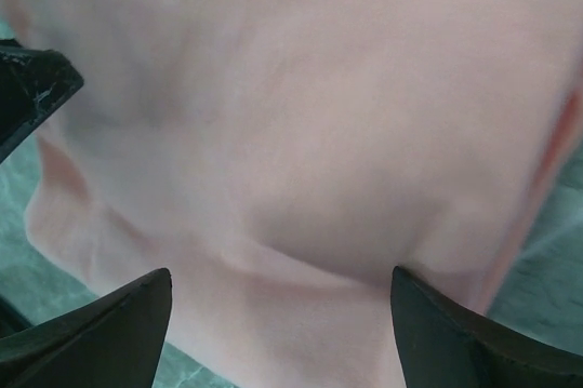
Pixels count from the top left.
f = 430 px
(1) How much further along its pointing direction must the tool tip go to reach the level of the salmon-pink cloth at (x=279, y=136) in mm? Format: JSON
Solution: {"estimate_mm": 31}
